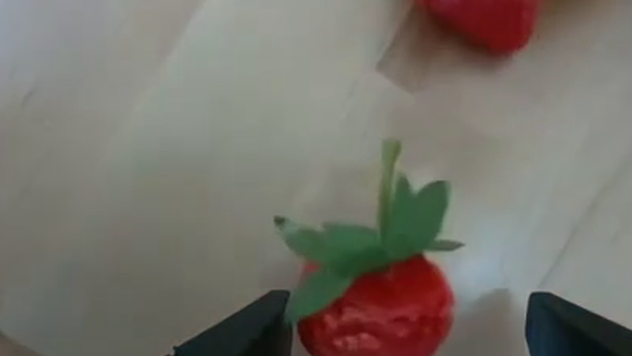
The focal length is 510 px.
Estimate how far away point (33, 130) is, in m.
0.12
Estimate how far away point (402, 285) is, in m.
0.10
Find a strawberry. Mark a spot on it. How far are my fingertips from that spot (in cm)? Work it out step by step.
Where the fingertips would meet: at (412, 312), depth: about 11.0 cm
Strawberry: at (372, 299), depth: about 9.4 cm
Ahead = object depth - fingertip depth = 9.4 - 11.0 = -1.6 cm
Right of the fingertips: about -0.9 cm
Down from the fingertips: about -0.5 cm
Distance = sqrt(ahead^2 + right^2 + down^2) = sqrt((-1.6)^2 + (-0.9)^2 + (-0.5)^2) = 1.9 cm
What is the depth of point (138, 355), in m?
0.11
